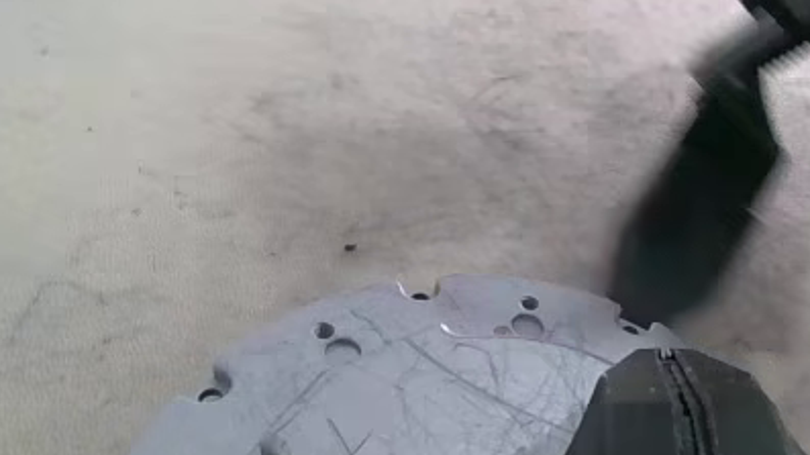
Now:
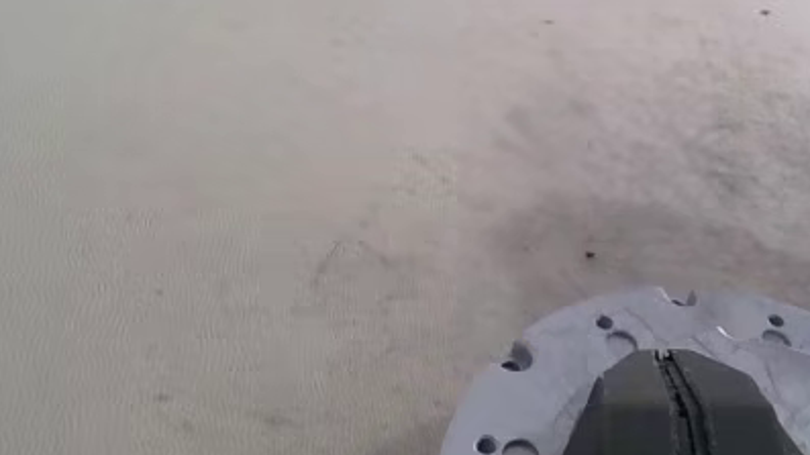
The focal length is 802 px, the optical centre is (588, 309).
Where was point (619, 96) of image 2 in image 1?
[386, 63]
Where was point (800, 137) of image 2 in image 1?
[593, 77]
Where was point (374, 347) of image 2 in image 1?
[83, 403]
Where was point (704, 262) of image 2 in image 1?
[484, 232]
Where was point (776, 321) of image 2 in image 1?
[529, 303]
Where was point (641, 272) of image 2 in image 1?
[411, 256]
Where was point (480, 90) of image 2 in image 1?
[221, 81]
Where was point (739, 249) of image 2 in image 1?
[524, 212]
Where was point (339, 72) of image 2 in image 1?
[47, 85]
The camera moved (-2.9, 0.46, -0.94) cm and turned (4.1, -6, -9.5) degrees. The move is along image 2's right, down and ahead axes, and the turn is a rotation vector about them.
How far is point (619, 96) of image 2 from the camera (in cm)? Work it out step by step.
Match in image 1: (386, 63)
Lens distortion: small
Without the rotation = (386, 63) rotated by (-4.1, 6, 9.5) degrees = (513, 106)
Shift in x = 513 − 619 = -106 px
Pixels from centre = 513 − 588 = -75 px
Depth = (focal length × move right − pixels from centre × move ahead) ÷ shift = (802 × (-2.9) − (-75) × (-0.94)) ÷ (-106) = (-2325.8 − 70.5) ÷ (-106) = -2396.3 ÷ (-106) = 22.6 cm
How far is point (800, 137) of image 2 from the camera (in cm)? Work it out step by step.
Match in image 1: (593, 77)
Lens distortion: small
Without the rotation = (593, 77) rotated by (-4.1, 6, 9.5) degrees = (709, 147)
Shift in x = 709 − 800 = -91 px
Pixels from centre = 709 − 588 = 121 px
Depth = (focal length × move right − pixels from centre × move ahead) ÷ shift = (802 × (-2.9) − 121 × (-0.94)) ÷ (-91) = (-2325.8 − (-113.74)) ÷ (-91) = -2212.06 ÷ (-91) = 24.3 cm
